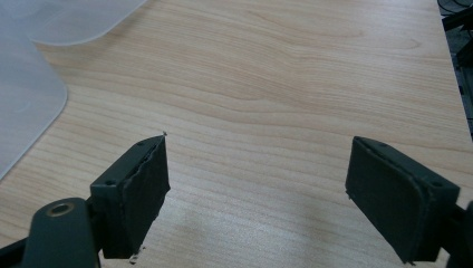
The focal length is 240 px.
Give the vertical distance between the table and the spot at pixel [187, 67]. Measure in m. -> It's 0.000 m up.
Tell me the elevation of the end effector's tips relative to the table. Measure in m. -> I'd estimate 0.022 m.
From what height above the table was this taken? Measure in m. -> It's 0.121 m up.
